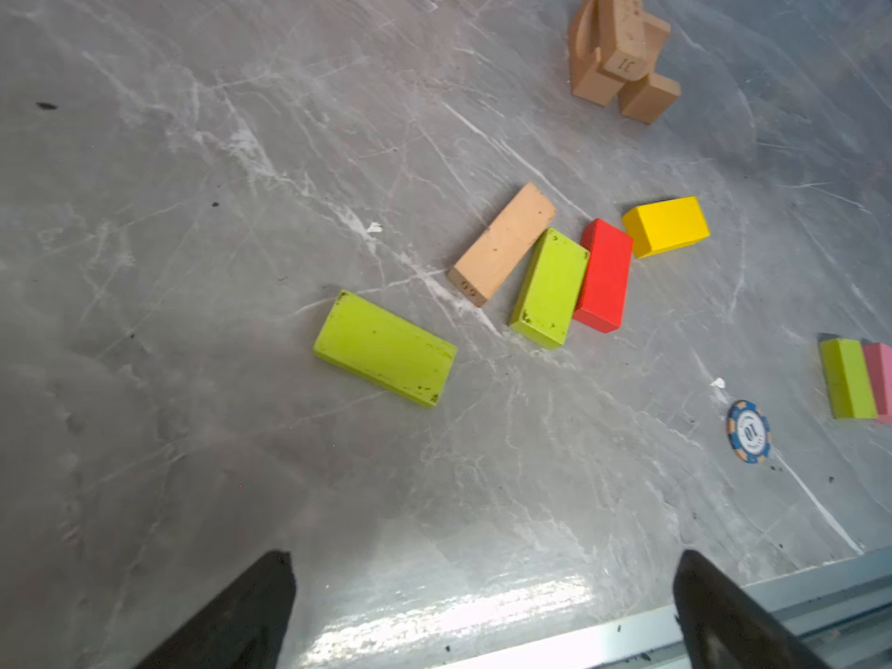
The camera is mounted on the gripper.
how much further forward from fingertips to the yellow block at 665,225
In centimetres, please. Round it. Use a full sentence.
The approach-axis offset between the TCP and the yellow block at 665,225 is 21 cm.
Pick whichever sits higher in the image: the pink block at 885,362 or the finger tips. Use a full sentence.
The pink block at 885,362 is higher in the image.
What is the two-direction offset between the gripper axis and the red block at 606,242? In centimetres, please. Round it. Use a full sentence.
Move the gripper 8 cm to the right and 3 cm up.
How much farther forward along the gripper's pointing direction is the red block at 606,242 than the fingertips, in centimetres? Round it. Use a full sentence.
The gripper's remaining advance to be level with the red block at 606,242 is 19 cm.
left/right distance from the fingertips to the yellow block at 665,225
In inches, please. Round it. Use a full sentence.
Laterally, the yellow block at 665,225 lies away from the gripper tips by 5 in to the right.
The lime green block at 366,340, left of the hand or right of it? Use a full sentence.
Relative to my fingers, the lime green block at 366,340 is on my left.
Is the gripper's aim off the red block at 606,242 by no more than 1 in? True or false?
False.
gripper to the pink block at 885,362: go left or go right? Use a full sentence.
The lateral correction needed for the pink block at 885,362 is to the right.
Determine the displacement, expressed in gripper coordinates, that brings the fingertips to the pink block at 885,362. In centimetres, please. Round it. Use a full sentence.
Move the gripper 34 cm to the right, 7 cm down and 23 cm forward.
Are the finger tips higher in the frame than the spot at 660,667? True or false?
True.
